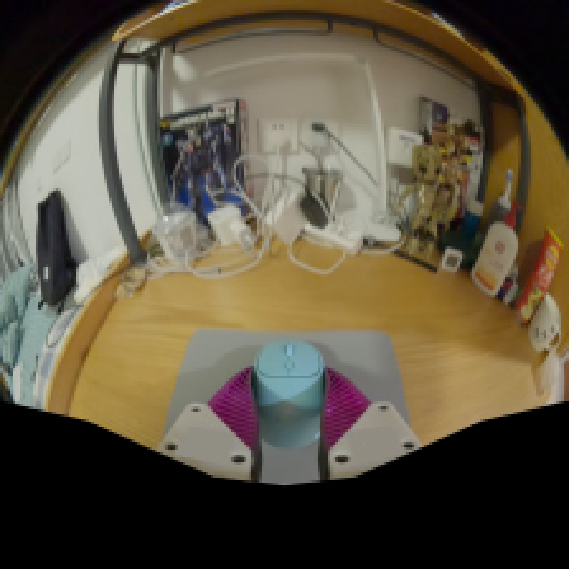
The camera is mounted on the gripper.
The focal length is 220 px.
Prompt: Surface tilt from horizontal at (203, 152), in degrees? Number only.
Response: 90

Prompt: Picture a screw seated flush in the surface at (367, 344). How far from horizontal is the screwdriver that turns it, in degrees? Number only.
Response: 89

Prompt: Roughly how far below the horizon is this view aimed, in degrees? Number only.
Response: 41

